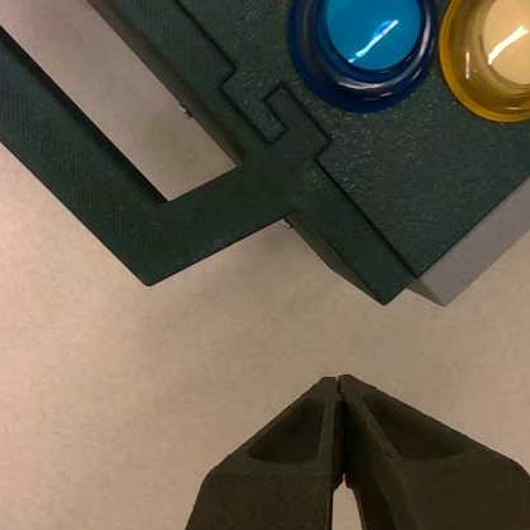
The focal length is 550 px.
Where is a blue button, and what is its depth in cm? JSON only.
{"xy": [372, 25], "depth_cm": 11.2}
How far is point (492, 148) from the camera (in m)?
0.128
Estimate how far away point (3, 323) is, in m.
0.205
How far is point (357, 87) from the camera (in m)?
0.117
